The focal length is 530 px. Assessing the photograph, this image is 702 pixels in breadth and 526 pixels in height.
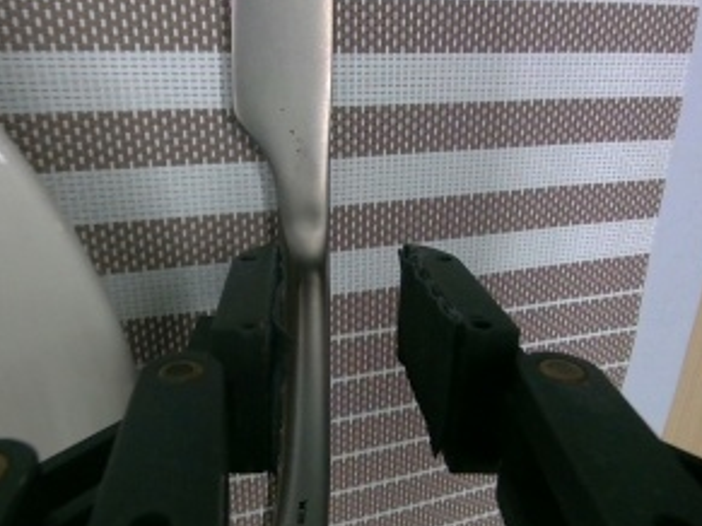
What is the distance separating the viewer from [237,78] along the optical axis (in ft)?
0.337

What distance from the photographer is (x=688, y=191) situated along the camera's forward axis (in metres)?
0.165

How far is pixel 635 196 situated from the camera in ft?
0.514

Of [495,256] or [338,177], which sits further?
[495,256]

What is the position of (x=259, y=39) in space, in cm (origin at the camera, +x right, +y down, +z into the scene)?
(-1.8, -4.4, 10.2)

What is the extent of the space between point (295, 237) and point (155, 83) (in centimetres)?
4.2

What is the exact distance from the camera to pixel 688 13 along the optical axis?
0.145 metres

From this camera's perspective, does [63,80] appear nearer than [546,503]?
No

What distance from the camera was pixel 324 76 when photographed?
0.108 m

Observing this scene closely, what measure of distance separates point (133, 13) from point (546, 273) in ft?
0.402

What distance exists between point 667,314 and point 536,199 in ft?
0.229

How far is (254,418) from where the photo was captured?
0.238 feet

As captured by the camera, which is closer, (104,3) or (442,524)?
(104,3)

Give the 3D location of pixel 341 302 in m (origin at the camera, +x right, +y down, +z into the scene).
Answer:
(-0.003, 0.010, 0.130)

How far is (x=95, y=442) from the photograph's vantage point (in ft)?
0.202

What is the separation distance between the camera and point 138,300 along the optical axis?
0.110 meters

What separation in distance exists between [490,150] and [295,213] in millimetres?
53

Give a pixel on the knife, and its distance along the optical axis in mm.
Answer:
(293, 150), 111 mm
